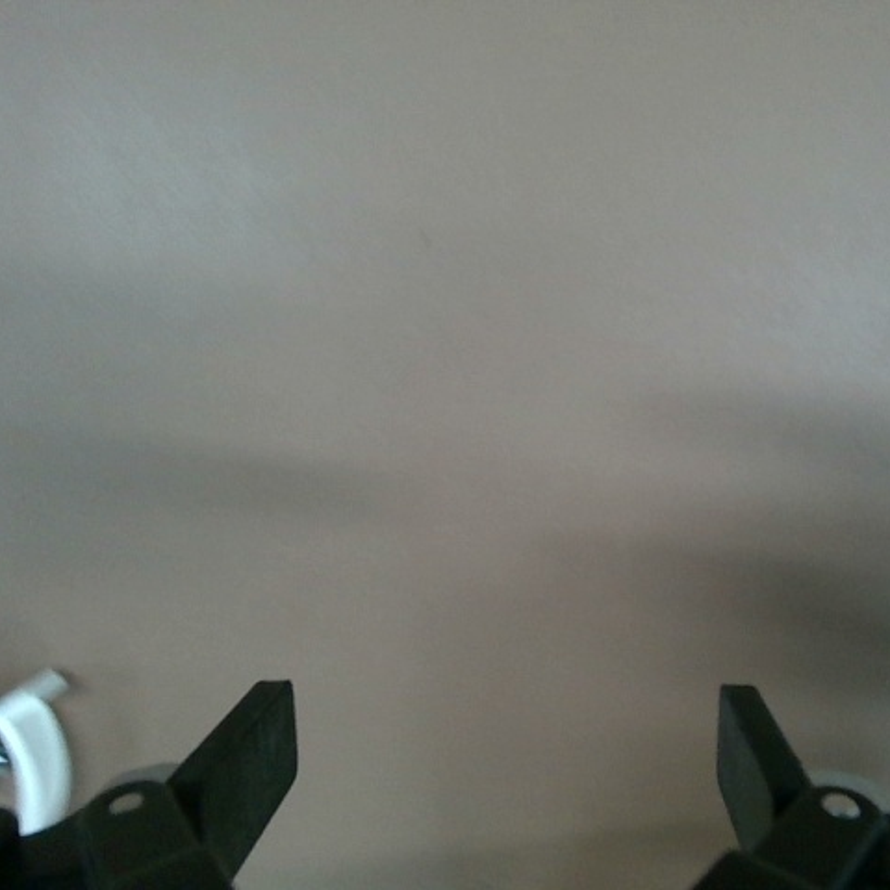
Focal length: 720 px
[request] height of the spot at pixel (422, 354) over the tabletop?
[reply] ~0.0 cm.
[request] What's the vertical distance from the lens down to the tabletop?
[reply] ~37.2 cm.
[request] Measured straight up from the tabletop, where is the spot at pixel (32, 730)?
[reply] ~1.6 cm.
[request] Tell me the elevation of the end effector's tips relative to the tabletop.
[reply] ~22.3 cm.
